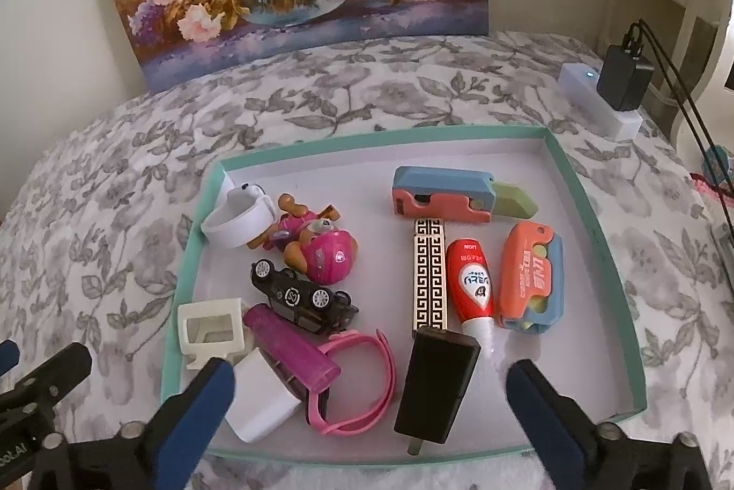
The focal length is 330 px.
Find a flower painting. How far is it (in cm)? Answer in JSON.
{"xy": [234, 5], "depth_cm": 35.9}
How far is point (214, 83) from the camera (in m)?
0.421
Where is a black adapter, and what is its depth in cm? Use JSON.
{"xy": [618, 80], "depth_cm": 22.3}
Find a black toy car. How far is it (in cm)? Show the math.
Location: (314, 308)
Endpoints: (291, 321), (308, 280)
Size in the image = sqrt((308 - 291)^2 + (321 - 280)^2) = 44 px
Actual size ≈ 2.6 cm
Depth = focal length * actual size / size in the image = 330 * 2.6 / 44 = 19.5 cm
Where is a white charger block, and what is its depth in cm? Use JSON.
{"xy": [264, 402], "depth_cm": 16.4}
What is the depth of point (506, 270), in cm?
19.1
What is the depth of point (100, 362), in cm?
21.8
